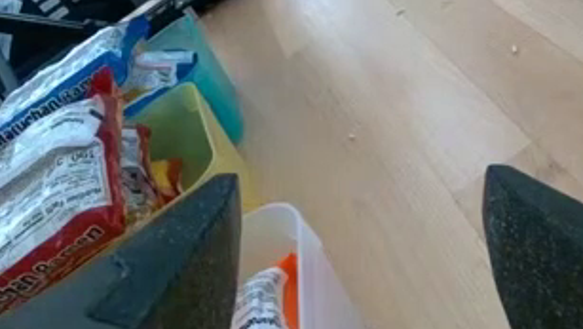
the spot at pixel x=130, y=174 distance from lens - 33.3 cm
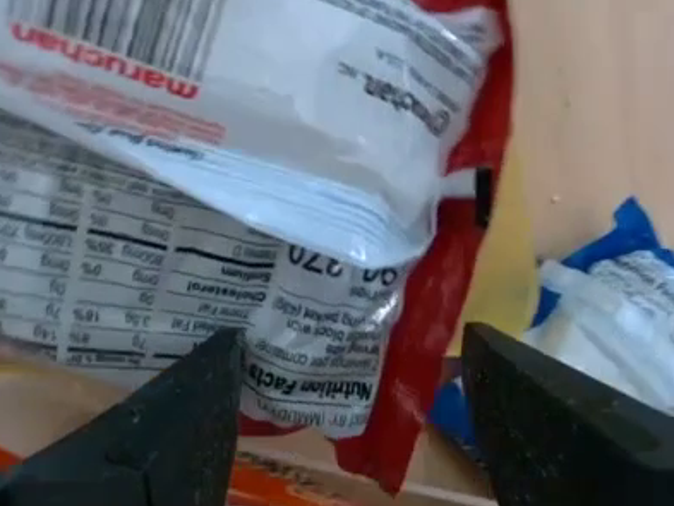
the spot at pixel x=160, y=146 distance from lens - 8.8 cm
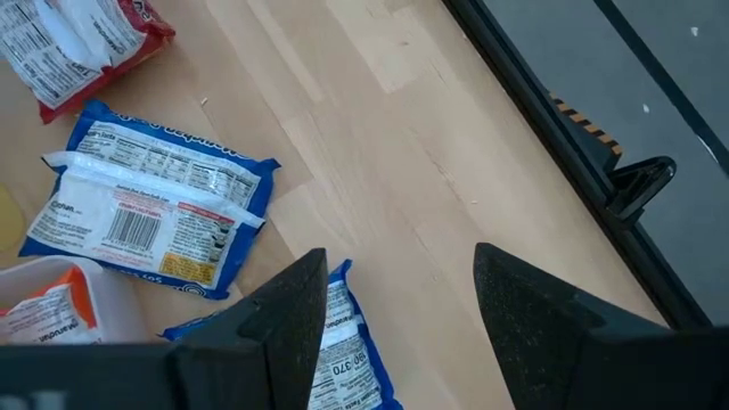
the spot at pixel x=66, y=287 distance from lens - 22.3 cm
